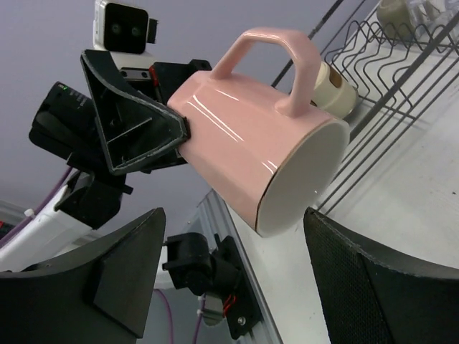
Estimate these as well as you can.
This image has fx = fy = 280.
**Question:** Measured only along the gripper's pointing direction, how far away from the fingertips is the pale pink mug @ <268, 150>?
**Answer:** 0.8 inches ahead.

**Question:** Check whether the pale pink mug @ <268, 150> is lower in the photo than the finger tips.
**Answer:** No.

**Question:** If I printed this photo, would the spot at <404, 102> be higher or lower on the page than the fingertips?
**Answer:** The spot at <404, 102> is higher in the photo.

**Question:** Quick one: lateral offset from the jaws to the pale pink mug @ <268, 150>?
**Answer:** Roughly 0.7 inches to the right for the pale pink mug @ <268, 150>.

